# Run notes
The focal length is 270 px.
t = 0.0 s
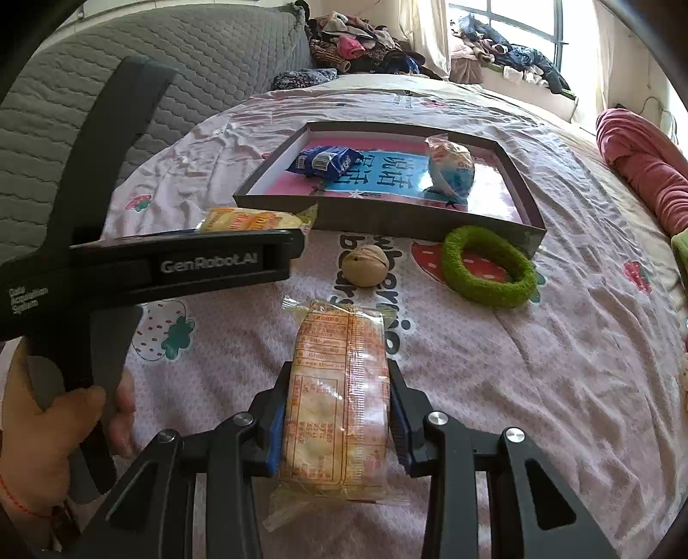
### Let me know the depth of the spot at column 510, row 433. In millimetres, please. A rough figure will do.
The spot at column 510, row 433 lies at roughly 62 millimeters from the camera.

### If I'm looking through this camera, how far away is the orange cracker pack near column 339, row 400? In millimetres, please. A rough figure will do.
The orange cracker pack near column 339, row 400 appears at a camera distance of 90 millimeters.

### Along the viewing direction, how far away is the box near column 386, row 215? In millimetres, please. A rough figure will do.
The z-distance from the camera to the box near column 386, row 215 is 214 millimeters.

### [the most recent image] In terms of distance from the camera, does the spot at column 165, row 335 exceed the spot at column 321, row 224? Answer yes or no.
No

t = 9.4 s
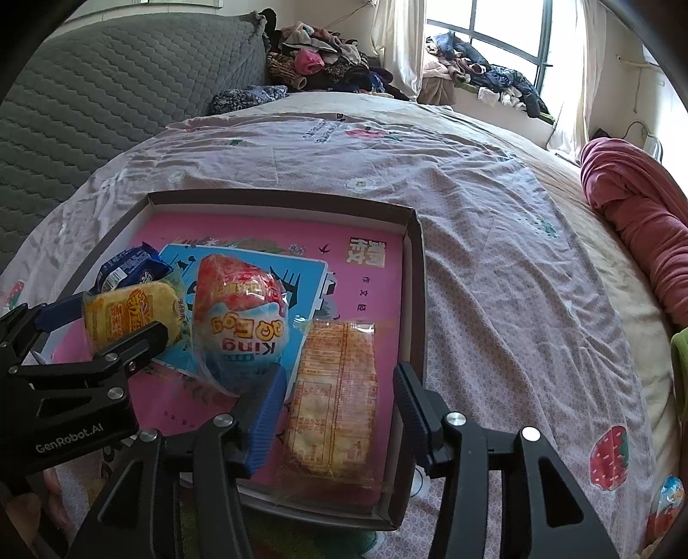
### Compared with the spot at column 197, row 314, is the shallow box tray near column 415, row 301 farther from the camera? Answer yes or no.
Yes

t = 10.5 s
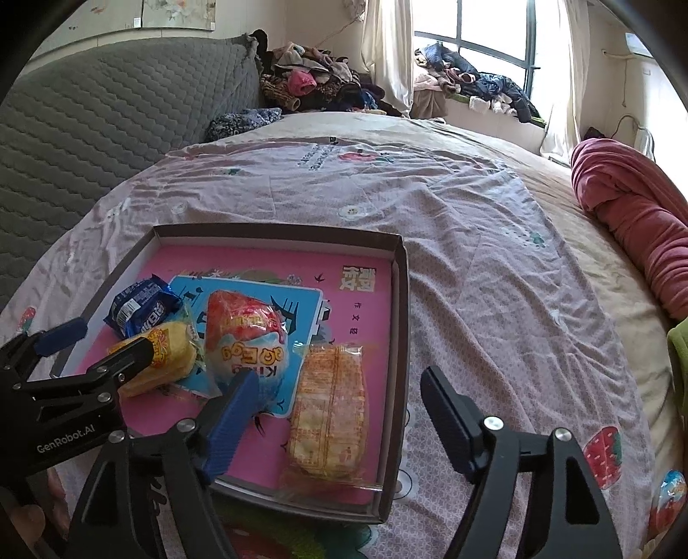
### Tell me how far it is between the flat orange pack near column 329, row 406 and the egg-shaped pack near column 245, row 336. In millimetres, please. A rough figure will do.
distance from the flat orange pack near column 329, row 406 to the egg-shaped pack near column 245, row 336 is roughly 60 millimeters

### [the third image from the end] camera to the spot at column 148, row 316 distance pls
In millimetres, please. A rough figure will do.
The spot at column 148, row 316 appears at a camera distance of 182 millimeters.

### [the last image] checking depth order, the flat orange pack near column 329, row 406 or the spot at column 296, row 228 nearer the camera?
Of the flat orange pack near column 329, row 406 and the spot at column 296, row 228, the camera is closer to the flat orange pack near column 329, row 406.

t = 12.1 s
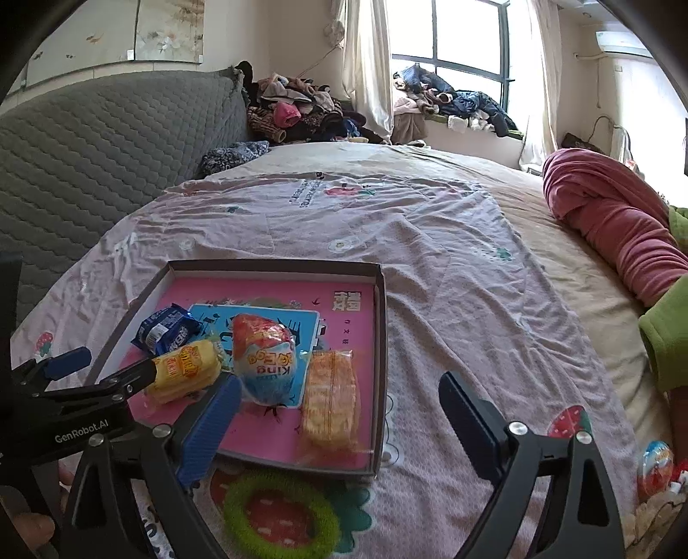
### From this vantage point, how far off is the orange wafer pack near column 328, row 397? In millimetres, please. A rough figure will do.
In this image, the depth of the orange wafer pack near column 328, row 397 is roughly 183 millimeters.

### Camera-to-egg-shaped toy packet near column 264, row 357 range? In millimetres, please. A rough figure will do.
The distance from the camera to the egg-shaped toy packet near column 264, row 357 is 189 millimeters.

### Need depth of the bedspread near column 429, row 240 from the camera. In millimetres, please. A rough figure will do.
From the lens, the bedspread near column 429, row 240 is about 381 millimeters away.

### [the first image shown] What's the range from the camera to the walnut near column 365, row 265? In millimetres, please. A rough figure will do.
The walnut near column 365, row 265 is at a depth of 184 millimeters.

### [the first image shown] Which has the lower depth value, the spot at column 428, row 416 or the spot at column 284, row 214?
When the spot at column 428, row 416 and the spot at column 284, row 214 are compared by distance to the camera, the closer is the spot at column 428, row 416.

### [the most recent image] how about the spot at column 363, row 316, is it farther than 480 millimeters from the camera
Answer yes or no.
No

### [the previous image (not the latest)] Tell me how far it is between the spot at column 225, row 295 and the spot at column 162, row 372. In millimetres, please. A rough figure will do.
The distance of the spot at column 225, row 295 from the spot at column 162, row 372 is about 77 millimeters.

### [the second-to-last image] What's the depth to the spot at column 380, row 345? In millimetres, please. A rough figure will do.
The camera depth at the spot at column 380, row 345 is 191 millimeters.

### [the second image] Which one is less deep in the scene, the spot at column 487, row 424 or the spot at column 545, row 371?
Between the spot at column 487, row 424 and the spot at column 545, row 371, the lens is nearest to the spot at column 487, row 424.

